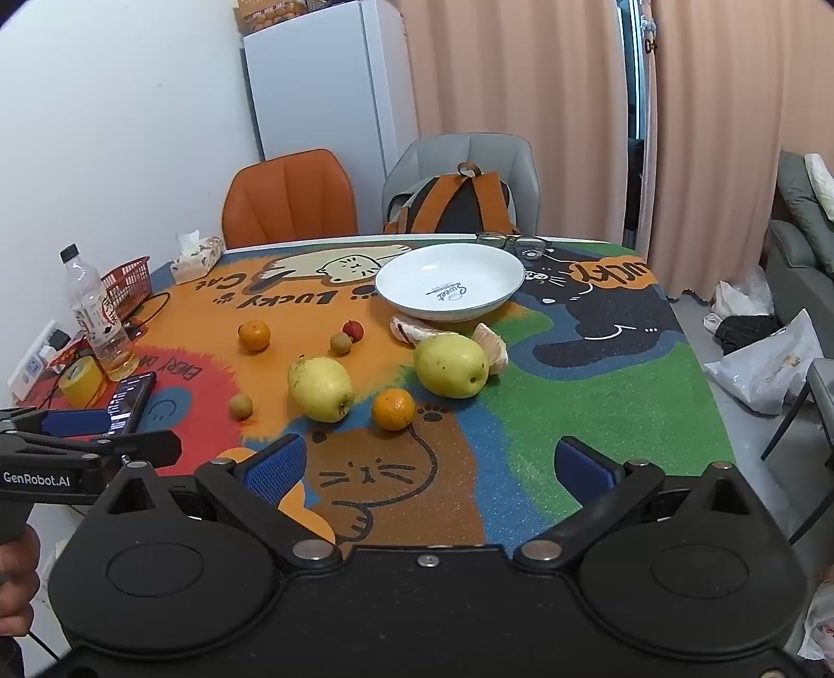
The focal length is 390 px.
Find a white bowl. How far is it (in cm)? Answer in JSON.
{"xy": [453, 281], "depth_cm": 57.1}
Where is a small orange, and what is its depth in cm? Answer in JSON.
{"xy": [392, 410], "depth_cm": 34.4}
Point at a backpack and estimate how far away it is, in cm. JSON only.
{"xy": [447, 203], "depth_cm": 96.7}
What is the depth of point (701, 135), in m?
1.234
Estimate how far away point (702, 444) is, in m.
0.292
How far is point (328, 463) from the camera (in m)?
0.335
